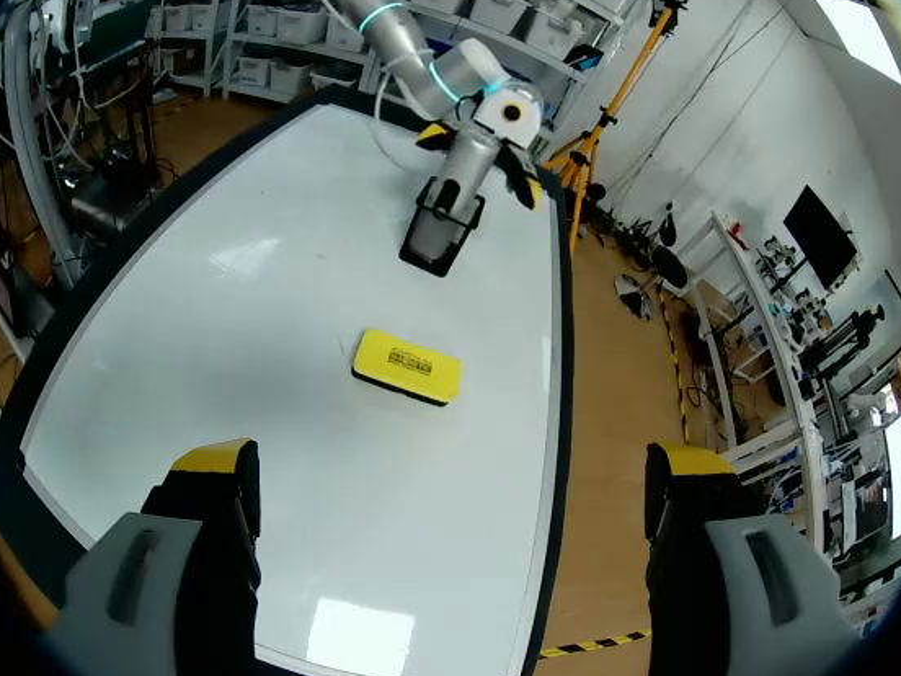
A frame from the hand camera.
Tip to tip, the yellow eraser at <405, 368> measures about 10.8 cm.
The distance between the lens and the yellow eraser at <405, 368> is 34.0 cm.
